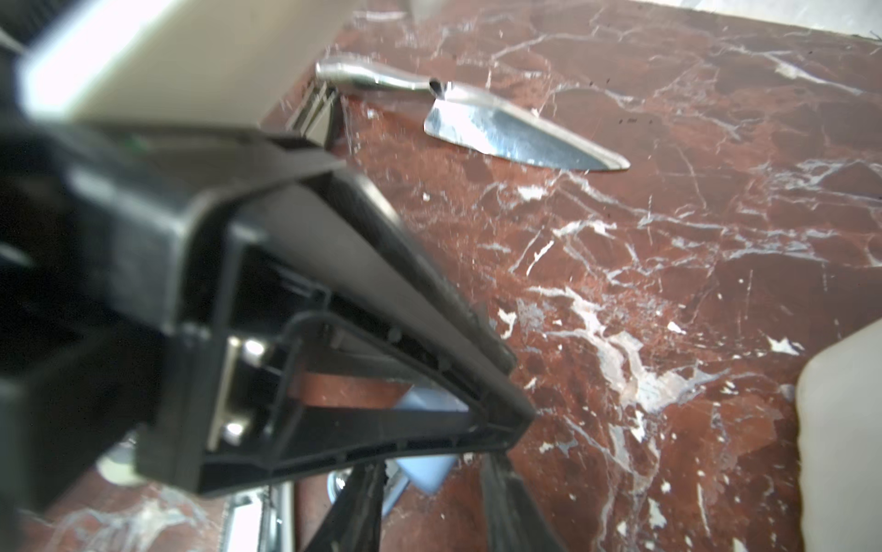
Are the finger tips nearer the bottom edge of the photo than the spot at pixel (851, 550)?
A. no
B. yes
A.
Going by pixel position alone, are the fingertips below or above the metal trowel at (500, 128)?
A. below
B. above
A.
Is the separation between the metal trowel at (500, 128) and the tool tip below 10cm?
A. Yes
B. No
B.
